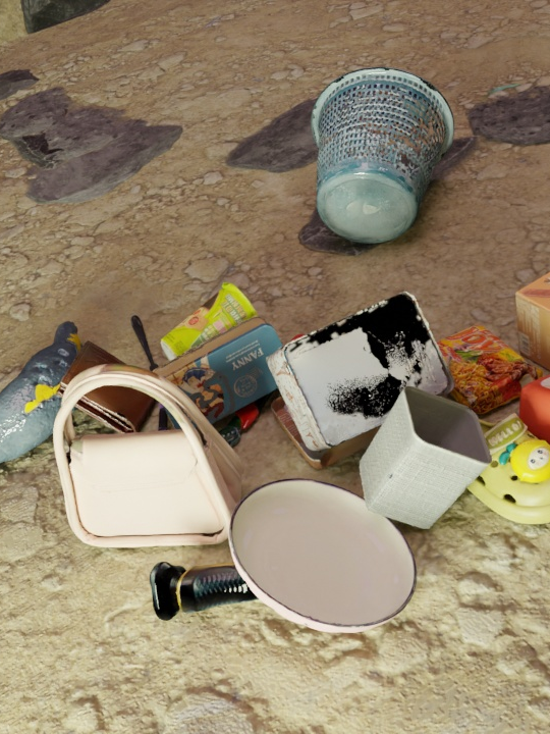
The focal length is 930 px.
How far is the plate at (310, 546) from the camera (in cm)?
93.3
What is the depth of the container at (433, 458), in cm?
97.2
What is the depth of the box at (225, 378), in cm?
118.2
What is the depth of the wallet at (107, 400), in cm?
123.8
